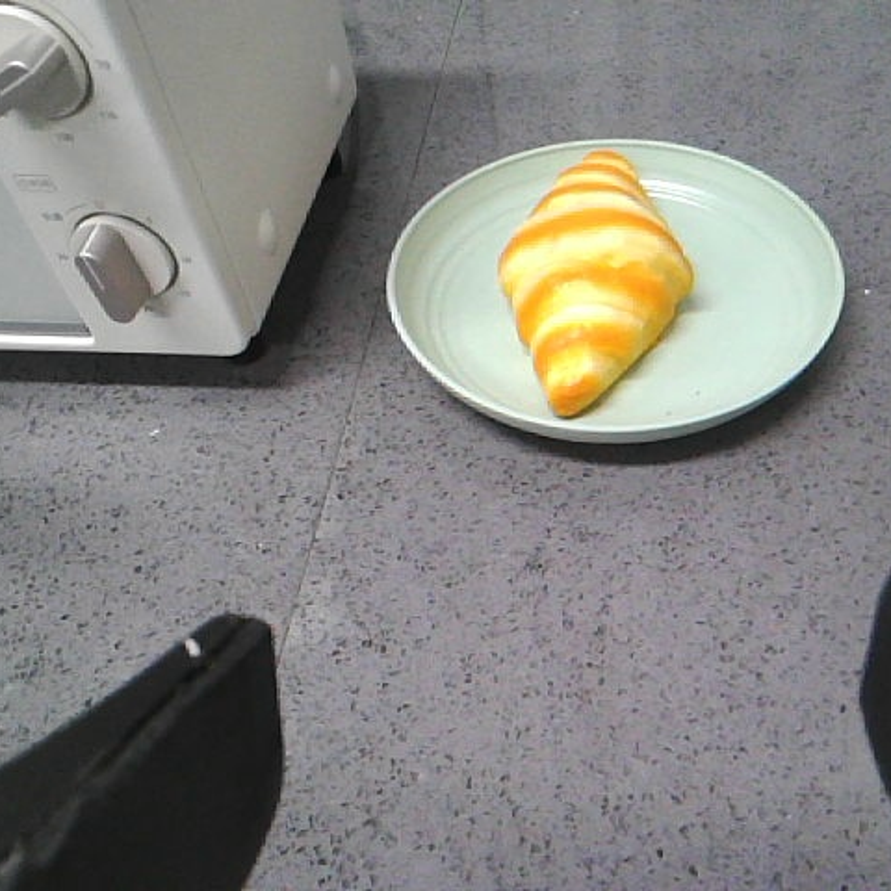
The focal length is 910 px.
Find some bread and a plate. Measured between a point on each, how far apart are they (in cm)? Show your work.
Bread: pixel (596, 273), depth ~ 37.0 cm
Plate: pixel (758, 320), depth ~ 40.3 cm
Difference across the image ~ 7.4 cm
Depth difference = 40.3 - 37.0 = 3.3 cm
Total distance = sqrt(difference across the image**2 + depth difference**2) = sqrt(7.4**2 + 3.3**2) = 8.1 cm
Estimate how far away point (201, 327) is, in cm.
36.0
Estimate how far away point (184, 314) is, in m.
0.35
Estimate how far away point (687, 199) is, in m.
0.46
